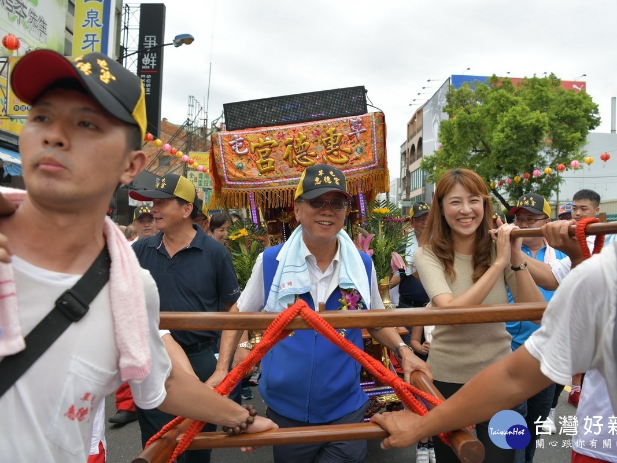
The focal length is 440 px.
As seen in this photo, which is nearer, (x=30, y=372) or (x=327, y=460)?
(x=30, y=372)

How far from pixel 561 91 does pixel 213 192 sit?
21021 millimetres

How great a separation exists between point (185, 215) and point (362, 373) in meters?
2.07

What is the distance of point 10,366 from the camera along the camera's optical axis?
1003mm

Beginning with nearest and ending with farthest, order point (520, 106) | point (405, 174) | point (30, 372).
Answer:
point (30, 372) → point (520, 106) → point (405, 174)

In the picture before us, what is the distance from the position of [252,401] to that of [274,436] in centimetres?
369

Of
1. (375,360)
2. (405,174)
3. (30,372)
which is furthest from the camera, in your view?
(405,174)

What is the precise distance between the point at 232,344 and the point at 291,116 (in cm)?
378

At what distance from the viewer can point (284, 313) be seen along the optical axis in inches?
63.5

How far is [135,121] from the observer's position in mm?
1161

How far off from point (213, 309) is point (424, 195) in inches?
1700

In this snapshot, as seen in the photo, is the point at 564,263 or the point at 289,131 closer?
the point at 564,263

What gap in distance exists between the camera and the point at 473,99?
2369 centimetres

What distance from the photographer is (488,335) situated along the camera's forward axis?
226 centimetres

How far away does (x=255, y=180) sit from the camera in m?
5.47

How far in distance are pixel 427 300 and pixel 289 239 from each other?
96.1 inches

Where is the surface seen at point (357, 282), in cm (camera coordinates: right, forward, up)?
(26, 228, -27)

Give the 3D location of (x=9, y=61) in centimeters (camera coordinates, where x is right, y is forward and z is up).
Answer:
(-520, 774, 297)

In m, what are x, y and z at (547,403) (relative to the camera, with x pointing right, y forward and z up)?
(1.59, 2.87, -1.14)

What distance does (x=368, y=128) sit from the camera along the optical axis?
213 inches

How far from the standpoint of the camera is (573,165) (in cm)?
1177

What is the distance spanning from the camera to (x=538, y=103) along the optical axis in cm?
2067

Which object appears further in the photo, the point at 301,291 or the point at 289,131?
the point at 289,131
